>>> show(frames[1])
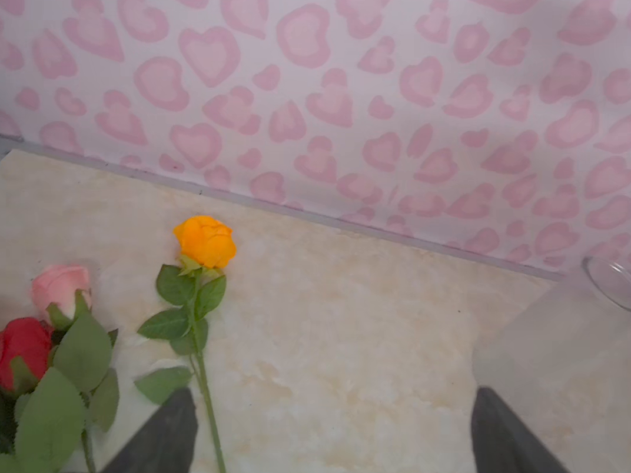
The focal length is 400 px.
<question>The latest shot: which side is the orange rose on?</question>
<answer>Left</answer>
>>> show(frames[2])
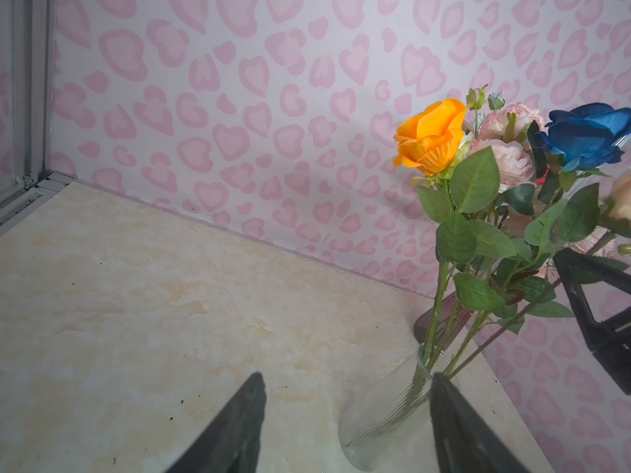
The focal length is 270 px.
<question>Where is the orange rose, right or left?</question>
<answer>Right</answer>
